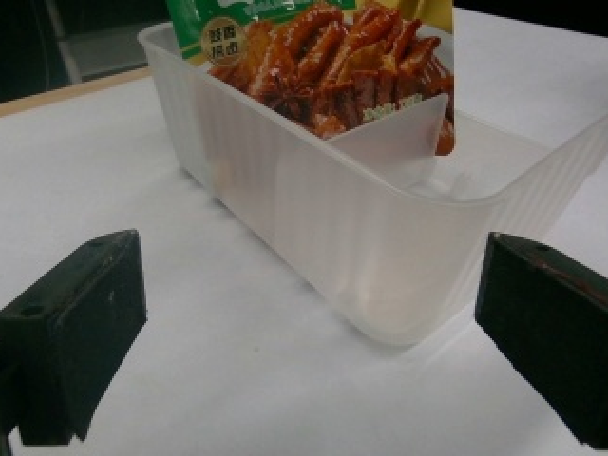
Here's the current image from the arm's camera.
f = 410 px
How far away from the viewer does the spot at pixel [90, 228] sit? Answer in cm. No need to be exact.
25

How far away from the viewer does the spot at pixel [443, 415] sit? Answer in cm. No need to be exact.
17

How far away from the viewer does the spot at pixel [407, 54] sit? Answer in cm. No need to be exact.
24

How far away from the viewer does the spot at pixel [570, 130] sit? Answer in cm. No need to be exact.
36

